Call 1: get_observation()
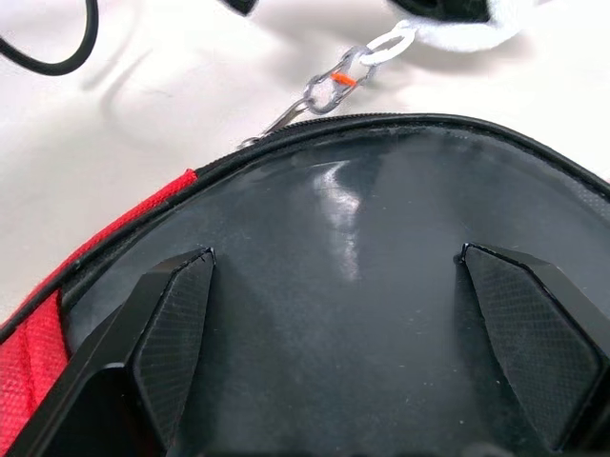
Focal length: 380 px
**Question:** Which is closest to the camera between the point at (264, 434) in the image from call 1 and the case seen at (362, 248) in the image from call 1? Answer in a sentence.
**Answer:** Between the point at (264, 434) in the image from call 1 and the case seen at (362, 248) in the image from call 1, the lens is nearest to the point at (264, 434) in the image from call 1.

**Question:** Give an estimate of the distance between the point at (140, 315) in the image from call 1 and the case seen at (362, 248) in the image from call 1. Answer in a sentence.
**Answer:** A string stretched from the point at (140, 315) in the image from call 1 to the case seen at (362, 248) in the image from call 1 would measure 6.1 cm.

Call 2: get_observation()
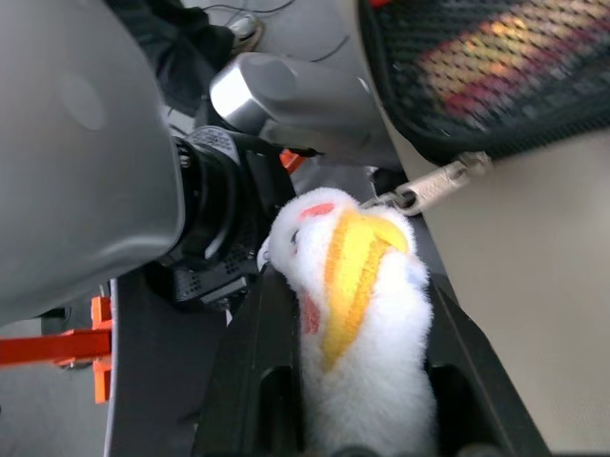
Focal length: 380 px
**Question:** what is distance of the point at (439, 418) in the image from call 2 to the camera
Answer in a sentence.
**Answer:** The image puts the point at (439, 418) in the image from call 2 at a depth of 6.0 cm.

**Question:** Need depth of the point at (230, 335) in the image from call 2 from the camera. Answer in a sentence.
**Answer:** The depth of the point at (230, 335) in the image from call 2 is 6.7 cm.

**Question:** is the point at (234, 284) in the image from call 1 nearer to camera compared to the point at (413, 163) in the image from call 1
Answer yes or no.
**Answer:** yes

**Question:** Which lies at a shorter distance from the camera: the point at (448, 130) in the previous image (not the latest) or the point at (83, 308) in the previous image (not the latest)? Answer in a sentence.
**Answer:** In the depth comparison of the point at (448, 130) in the previous image (not the latest) and the point at (83, 308) in the previous image (not the latest), the closer one is the point at (83, 308) in the previous image (not the latest).

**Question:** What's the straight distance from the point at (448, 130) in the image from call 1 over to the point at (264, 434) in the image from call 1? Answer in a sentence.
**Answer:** The point at (448, 130) in the image from call 1 and the point at (264, 434) in the image from call 1 are 10.6 cm apart.

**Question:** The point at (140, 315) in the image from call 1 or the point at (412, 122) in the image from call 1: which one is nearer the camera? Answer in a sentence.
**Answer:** Weighing the point at (140, 315) in the image from call 1 against the point at (412, 122) in the image from call 1 for camera distance, the nearer is the point at (140, 315) in the image from call 1.

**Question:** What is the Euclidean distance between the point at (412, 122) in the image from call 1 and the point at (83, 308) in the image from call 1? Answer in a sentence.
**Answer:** The point at (412, 122) in the image from call 1 and the point at (83, 308) in the image from call 1 are 11.0 cm apart.

